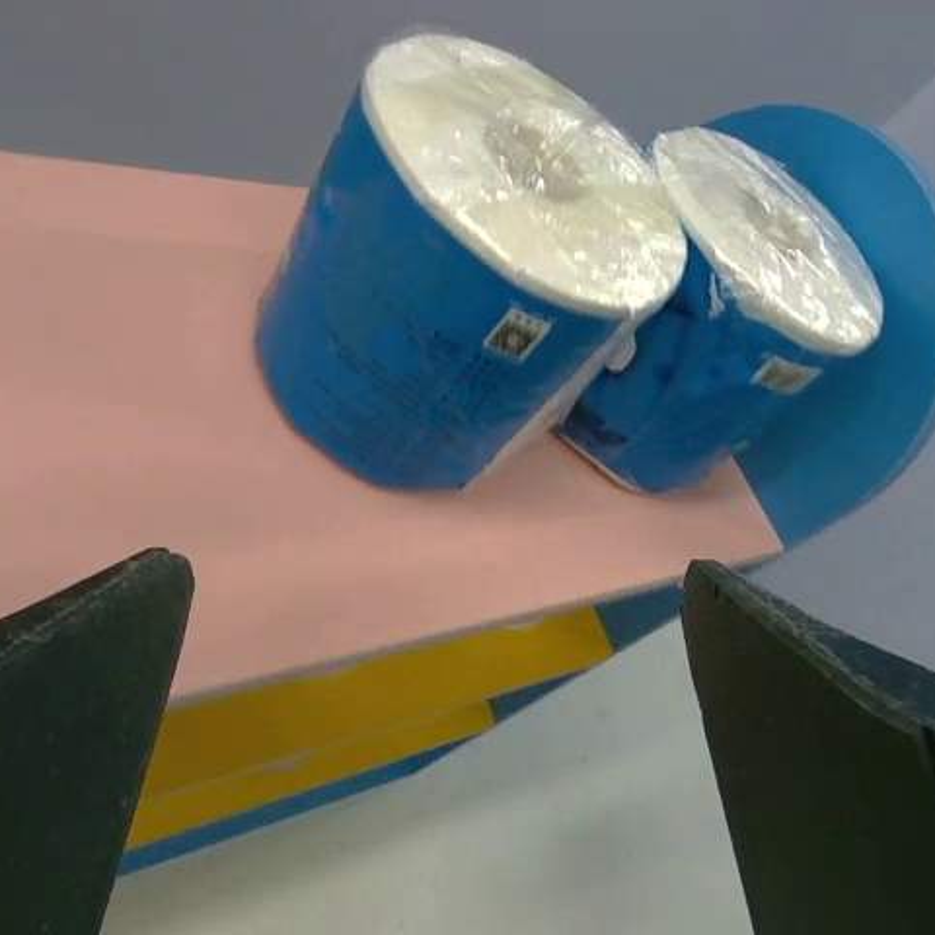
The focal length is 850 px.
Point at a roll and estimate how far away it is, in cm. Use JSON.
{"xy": [486, 252], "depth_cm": 21.4}
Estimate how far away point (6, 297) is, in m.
0.256
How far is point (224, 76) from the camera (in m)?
0.528
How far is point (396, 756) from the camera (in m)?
0.533
